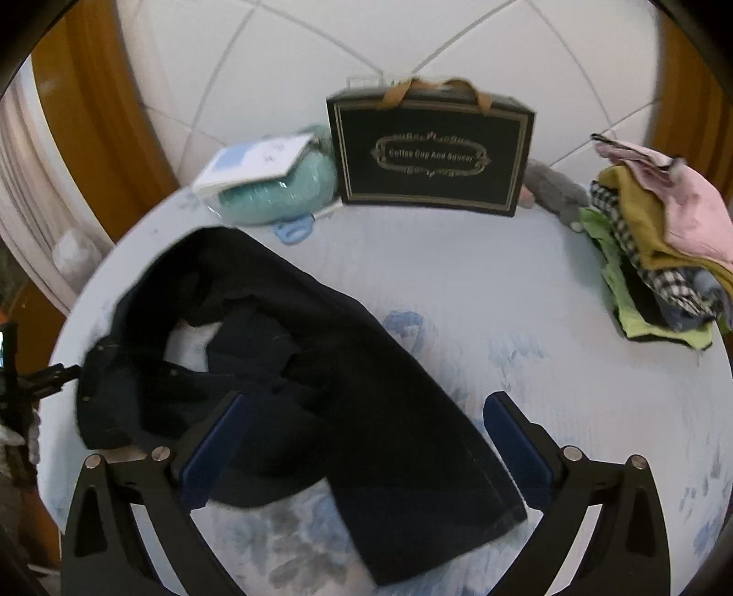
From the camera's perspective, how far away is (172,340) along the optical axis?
0.318 m

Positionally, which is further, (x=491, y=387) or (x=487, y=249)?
(x=487, y=249)

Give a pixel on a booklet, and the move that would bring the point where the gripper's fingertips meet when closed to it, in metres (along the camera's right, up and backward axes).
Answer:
(256, 161), offset (-0.169, 0.263, -0.241)

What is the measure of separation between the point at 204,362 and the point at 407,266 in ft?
0.916

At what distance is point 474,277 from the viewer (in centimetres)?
33.3

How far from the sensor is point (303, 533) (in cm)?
18.6

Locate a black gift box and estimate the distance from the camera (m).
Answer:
[430, 151], 0.340 m

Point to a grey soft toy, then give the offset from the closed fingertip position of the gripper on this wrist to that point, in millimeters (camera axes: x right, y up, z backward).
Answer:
[556,190], offset (322, 235, -236)

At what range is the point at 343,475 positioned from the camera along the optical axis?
0.211 m

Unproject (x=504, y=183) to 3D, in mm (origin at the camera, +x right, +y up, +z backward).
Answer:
(207, 185, -352)

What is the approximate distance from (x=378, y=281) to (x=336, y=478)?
0.744ft

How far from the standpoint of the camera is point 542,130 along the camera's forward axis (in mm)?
508

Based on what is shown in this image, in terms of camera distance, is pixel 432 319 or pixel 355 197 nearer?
pixel 432 319

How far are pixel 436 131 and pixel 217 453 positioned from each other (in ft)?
1.302

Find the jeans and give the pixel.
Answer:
[320, 366]

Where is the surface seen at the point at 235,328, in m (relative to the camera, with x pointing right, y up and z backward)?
(-0.133, -0.021, -0.265)

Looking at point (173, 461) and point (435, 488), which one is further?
point (435, 488)

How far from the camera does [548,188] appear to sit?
1.231 feet

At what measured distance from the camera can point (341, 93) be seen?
31.3 centimetres

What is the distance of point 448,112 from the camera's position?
286 millimetres

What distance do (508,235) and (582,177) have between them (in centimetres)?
53.7
